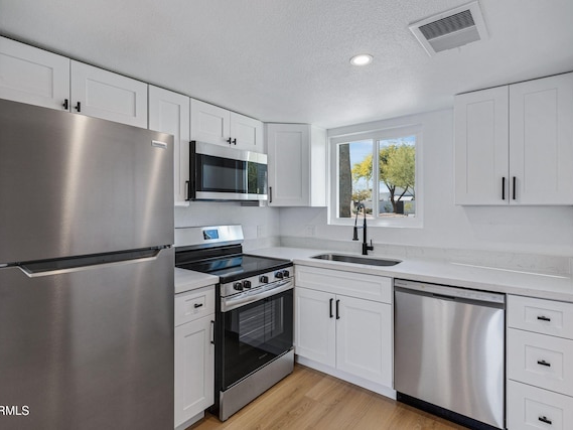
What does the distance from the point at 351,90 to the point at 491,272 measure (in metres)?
1.60

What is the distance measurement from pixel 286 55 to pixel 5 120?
131cm

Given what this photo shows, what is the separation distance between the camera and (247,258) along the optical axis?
2827mm

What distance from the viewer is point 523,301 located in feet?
5.97

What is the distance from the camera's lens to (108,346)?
1.37 meters

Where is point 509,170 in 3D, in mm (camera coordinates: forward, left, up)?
(2177, -1499, 299)

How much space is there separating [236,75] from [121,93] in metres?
0.72

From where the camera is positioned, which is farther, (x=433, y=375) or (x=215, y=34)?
(x=433, y=375)

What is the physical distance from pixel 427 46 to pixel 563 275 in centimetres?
176

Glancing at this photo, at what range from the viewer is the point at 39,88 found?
1612 millimetres

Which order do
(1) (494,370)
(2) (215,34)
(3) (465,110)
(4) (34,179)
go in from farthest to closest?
(3) (465,110) → (1) (494,370) → (2) (215,34) → (4) (34,179)

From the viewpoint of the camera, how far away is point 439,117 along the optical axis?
8.96 feet

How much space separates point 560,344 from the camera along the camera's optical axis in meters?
1.71

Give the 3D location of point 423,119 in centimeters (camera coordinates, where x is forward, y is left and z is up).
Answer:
(282, -120, 84)

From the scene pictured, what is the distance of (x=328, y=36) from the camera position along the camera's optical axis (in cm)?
156

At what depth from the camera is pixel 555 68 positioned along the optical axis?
1.94 m

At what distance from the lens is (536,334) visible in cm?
178

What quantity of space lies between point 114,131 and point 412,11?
1.40m

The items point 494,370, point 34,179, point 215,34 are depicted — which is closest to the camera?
point 34,179

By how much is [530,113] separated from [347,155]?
159cm

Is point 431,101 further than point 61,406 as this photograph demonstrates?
Yes

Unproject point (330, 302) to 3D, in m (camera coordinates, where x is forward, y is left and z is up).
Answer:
(2.55, -0.35, -0.70)

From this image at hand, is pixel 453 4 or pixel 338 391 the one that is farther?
pixel 338 391
